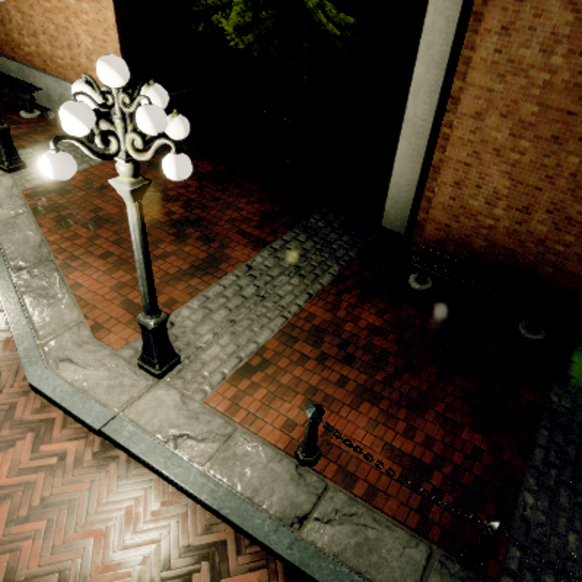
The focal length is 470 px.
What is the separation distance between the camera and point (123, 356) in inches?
253

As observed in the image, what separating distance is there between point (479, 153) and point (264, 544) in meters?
6.02

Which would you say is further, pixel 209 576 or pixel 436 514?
pixel 436 514

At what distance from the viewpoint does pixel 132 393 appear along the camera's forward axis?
5.98 meters

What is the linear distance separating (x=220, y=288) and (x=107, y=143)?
356 centimetres

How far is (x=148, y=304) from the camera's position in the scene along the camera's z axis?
5578 millimetres

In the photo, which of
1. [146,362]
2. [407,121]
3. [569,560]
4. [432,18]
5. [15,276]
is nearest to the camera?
[569,560]

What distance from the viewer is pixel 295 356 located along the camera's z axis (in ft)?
21.5

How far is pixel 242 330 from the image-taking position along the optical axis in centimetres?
688

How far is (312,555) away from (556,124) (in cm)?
619

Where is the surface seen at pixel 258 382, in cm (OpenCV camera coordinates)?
(-37, 118, 619)

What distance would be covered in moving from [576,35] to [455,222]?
319cm

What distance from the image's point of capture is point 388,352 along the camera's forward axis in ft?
22.0

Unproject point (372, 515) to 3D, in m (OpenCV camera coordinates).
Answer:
(0.88, 2.35, 4.88)

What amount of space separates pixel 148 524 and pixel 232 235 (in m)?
5.07

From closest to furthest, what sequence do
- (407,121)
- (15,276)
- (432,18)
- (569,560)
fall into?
(569,560)
(432,18)
(15,276)
(407,121)

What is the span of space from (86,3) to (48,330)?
7.30 metres

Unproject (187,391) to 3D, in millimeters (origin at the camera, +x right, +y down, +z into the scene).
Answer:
(-1225, 1231, 6025)

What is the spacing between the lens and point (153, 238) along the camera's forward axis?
8.53 meters

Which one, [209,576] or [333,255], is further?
[333,255]

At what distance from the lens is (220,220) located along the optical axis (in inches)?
358

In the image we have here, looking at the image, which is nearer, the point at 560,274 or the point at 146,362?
the point at 146,362

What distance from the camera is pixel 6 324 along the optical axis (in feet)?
22.8
